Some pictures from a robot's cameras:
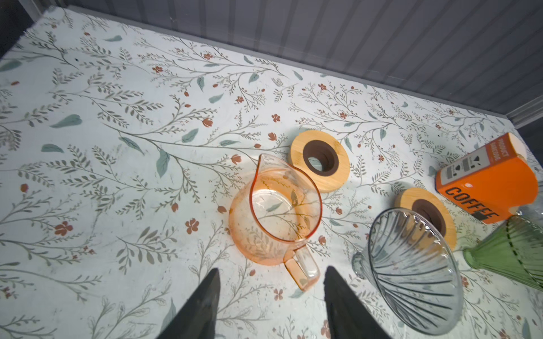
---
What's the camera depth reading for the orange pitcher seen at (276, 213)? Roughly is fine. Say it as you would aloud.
Eleven inches.
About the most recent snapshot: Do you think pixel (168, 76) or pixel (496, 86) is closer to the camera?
Pixel (168, 76).
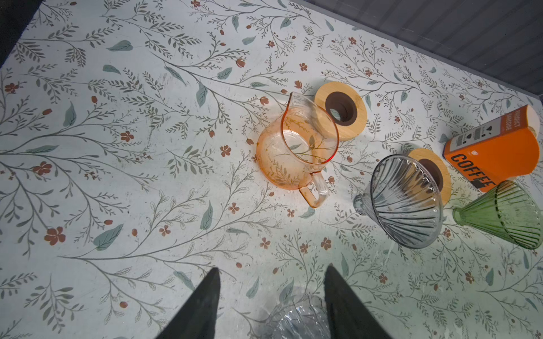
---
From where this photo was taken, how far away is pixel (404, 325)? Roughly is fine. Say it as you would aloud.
Eleven inches.
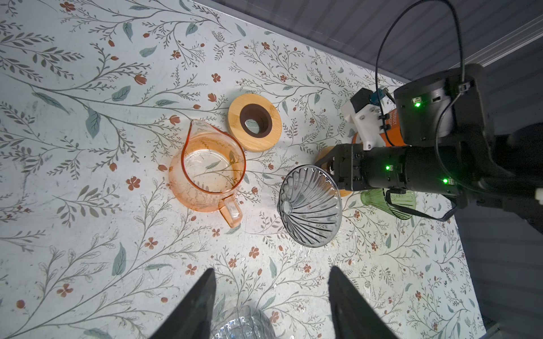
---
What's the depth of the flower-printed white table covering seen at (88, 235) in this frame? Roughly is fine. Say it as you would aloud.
Nine inches.
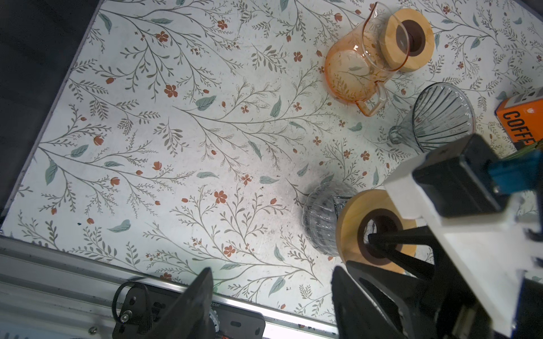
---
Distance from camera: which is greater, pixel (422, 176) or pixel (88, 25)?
Pixel (88, 25).
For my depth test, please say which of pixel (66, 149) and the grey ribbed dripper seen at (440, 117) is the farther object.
The grey ribbed dripper seen at (440, 117).
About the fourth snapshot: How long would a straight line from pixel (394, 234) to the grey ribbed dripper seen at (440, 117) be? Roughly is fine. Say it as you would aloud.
Nine inches.
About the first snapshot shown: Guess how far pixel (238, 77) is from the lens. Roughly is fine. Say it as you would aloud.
Fourteen inches.
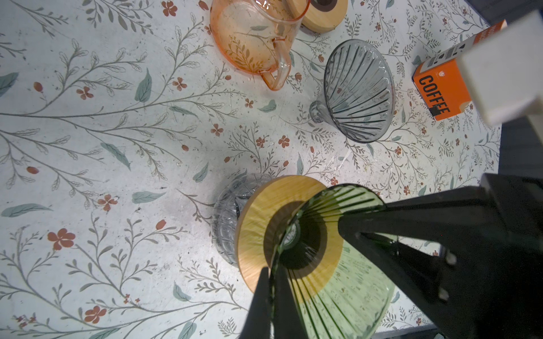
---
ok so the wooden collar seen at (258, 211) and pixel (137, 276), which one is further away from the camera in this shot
Pixel (137, 276).
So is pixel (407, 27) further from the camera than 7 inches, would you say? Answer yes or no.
Yes.
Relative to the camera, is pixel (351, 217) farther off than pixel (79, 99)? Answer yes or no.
No.
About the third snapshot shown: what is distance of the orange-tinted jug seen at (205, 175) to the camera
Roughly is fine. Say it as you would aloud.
Twelve inches.
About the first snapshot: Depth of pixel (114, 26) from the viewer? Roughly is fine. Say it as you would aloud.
Thirteen inches.
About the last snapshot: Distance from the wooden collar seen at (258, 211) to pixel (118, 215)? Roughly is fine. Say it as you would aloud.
Six inches.
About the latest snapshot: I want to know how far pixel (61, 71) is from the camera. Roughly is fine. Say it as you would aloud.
Seven inches.
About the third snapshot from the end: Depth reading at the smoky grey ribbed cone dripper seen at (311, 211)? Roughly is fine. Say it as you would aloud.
Twelve inches.
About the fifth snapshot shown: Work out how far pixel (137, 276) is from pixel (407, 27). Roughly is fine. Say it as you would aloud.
Twenty-three inches.
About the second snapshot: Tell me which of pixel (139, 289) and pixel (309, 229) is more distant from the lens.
Pixel (309, 229).
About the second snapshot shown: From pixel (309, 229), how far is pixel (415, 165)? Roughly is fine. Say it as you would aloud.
Seven inches.
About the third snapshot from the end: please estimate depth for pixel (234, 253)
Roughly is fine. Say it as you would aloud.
Twelve inches.
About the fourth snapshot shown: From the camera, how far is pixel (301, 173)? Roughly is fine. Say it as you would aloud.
Twelve inches.
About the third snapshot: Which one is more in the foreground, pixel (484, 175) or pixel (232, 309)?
Pixel (484, 175).
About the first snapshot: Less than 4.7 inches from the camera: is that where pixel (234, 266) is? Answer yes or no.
No.
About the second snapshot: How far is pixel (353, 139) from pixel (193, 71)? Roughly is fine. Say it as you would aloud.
Eleven inches.
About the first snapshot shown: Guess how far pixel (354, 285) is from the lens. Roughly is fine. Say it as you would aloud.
Ten inches.
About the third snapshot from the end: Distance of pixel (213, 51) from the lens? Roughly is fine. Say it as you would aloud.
Fourteen inches.
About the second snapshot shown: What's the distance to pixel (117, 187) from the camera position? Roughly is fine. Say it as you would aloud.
Nine inches.
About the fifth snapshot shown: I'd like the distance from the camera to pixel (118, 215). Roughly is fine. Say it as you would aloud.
Eight inches.
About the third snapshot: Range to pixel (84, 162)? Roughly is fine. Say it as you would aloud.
Ten inches.
